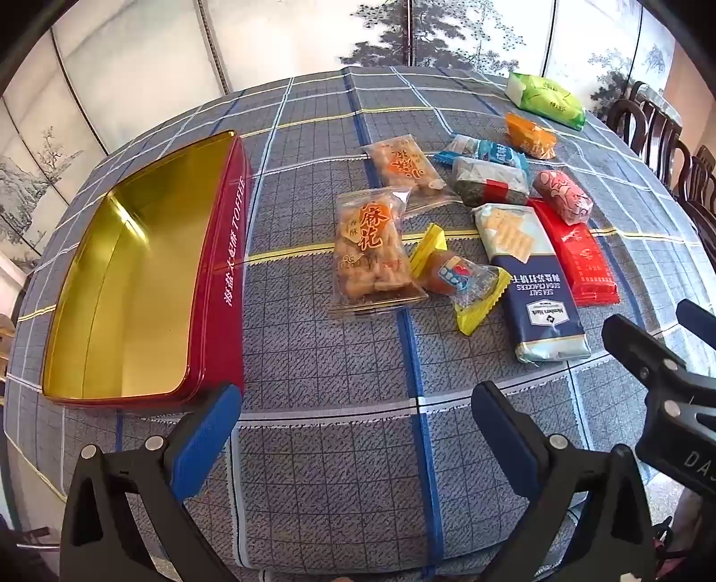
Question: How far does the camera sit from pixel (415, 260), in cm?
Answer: 16.1

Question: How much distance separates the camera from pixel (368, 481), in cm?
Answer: 11.7

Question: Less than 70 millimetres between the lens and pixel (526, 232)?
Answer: Nope

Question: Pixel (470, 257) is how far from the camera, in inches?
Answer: 6.8

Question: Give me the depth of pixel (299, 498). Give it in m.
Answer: 0.114

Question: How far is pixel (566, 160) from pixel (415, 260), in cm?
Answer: 29.1

